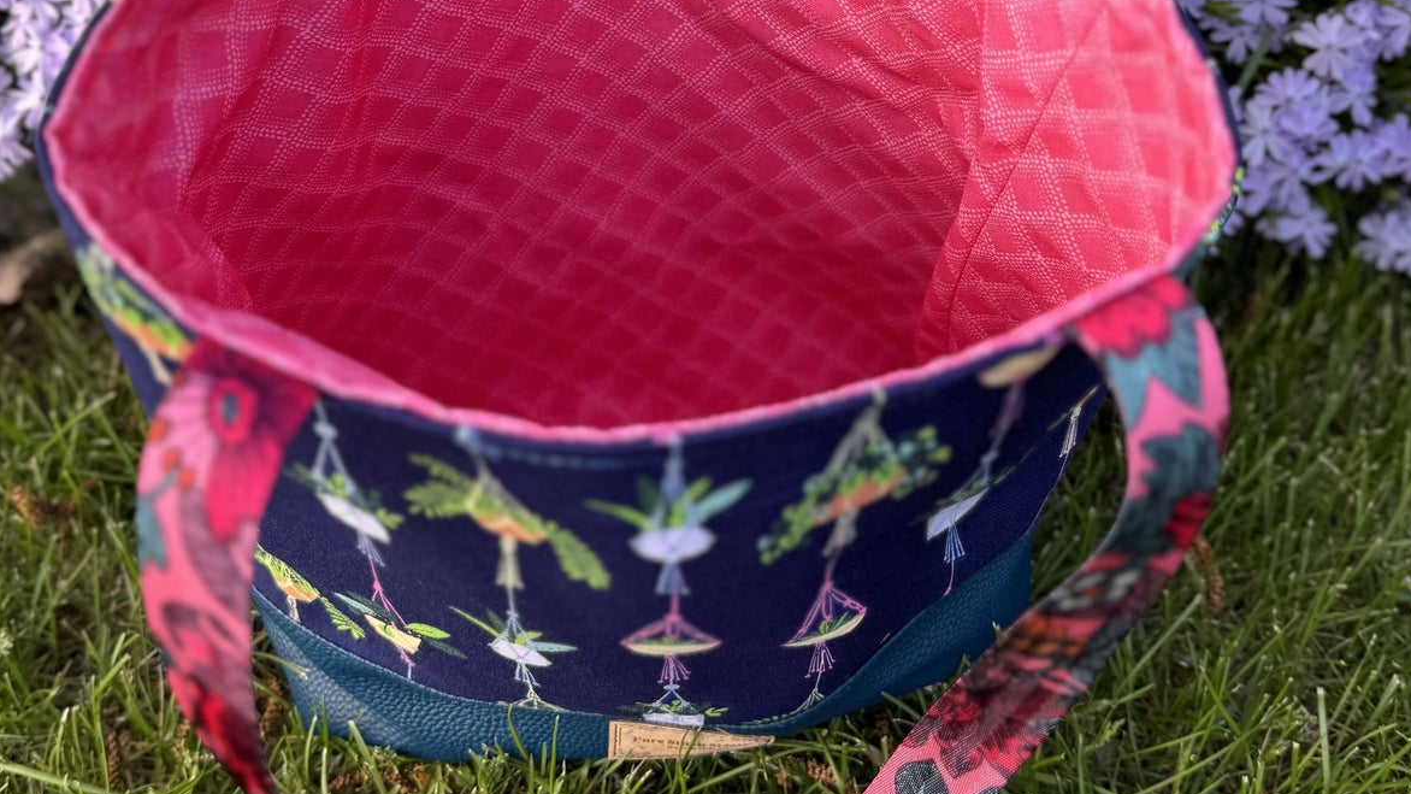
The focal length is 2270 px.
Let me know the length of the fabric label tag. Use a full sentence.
The overall length of the fabric label tag works out to 1.9 inches.
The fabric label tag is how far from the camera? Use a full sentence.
The distance from the camera to the fabric label tag is 26.6 inches.
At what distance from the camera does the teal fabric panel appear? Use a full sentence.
From the lens, the teal fabric panel is about 26.4 inches away.
